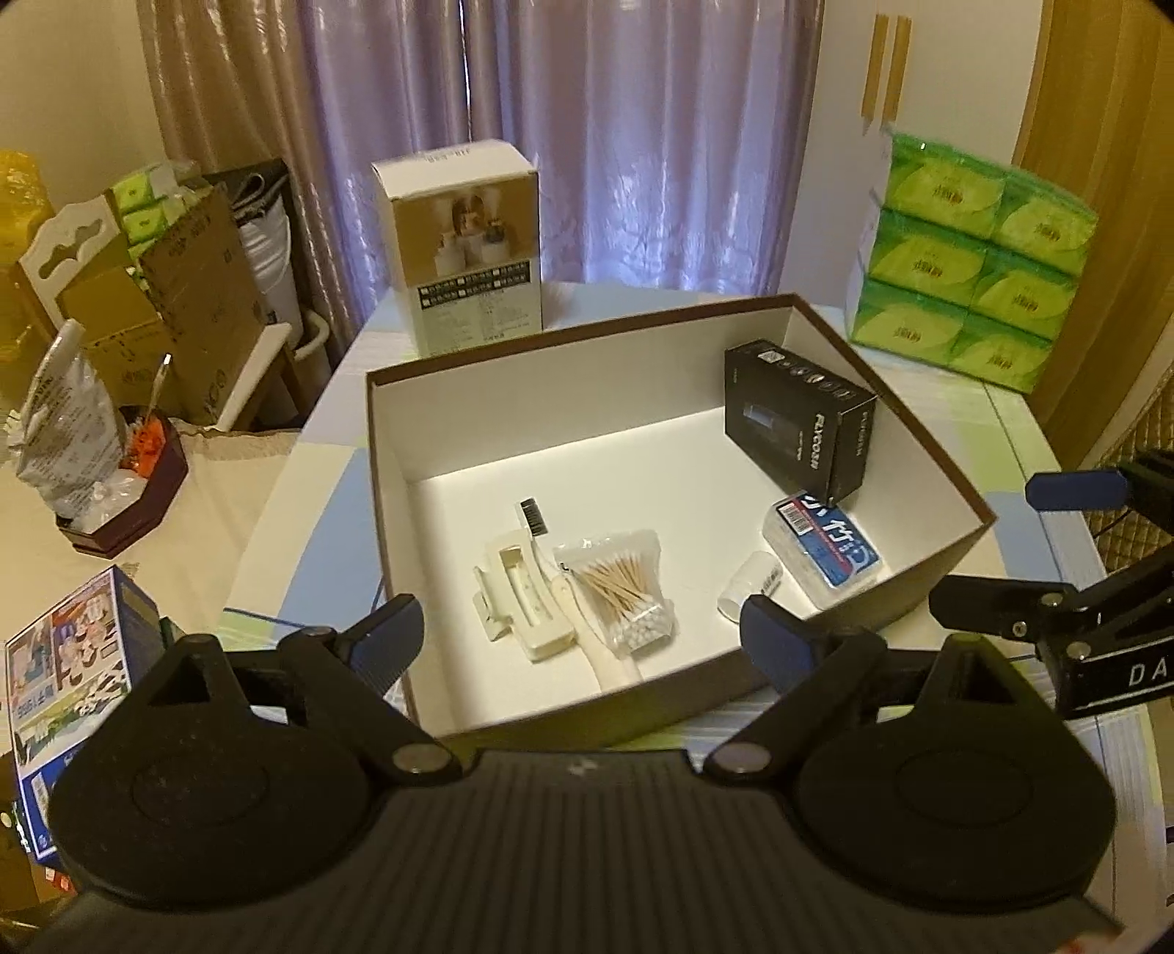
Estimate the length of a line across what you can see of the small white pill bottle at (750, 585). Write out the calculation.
Real size ≈ 5.5 cm
Opposite edges: (724, 617), (777, 556)
Size in pixels = √((777 - 724)² + (617 - 556)²) = 81 px
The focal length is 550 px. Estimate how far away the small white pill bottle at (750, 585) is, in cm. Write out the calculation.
Distance = focal length · real size / size in pixels = 550 · 5.5 / 81 = 37.3 cm
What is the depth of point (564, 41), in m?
1.02
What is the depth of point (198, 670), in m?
0.08
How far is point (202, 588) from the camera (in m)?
0.65
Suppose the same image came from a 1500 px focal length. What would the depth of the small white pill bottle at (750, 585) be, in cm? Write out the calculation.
Distance = focal length · real size / size in pixels = 1500 · 5.5 / 81 = 101.9 cm
